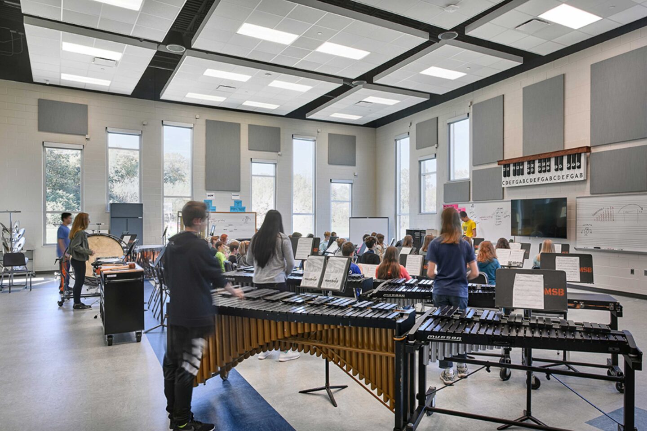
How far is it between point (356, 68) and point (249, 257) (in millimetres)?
6923

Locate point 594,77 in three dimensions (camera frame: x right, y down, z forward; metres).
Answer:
(5.59, -2.84, 8.70)

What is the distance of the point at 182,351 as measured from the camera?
2.84m

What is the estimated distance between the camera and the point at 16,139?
1105 cm

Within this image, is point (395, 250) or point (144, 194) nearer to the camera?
point (395, 250)

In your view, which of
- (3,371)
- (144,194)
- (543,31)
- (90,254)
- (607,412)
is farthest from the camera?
(144,194)

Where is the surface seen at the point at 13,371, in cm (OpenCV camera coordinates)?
(-315, 158, 428)

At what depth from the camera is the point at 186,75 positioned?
33.3 ft

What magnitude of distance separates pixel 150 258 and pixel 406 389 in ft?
28.7

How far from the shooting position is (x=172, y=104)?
12.8 metres

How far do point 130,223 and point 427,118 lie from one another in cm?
947

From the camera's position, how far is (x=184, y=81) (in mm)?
10609

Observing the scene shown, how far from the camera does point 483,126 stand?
11297 mm

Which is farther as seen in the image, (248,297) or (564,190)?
(564,190)

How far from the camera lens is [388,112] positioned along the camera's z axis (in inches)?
542

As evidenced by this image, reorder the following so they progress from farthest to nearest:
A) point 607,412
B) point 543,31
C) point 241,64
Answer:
point 241,64
point 543,31
point 607,412

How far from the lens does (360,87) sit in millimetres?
11102

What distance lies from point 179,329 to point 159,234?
34.5 feet

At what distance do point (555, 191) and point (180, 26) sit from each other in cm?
893

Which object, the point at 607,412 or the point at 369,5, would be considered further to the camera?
the point at 369,5

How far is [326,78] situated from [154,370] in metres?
8.17

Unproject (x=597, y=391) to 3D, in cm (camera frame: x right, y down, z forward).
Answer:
(240, 154, 368)

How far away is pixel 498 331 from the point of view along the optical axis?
276cm
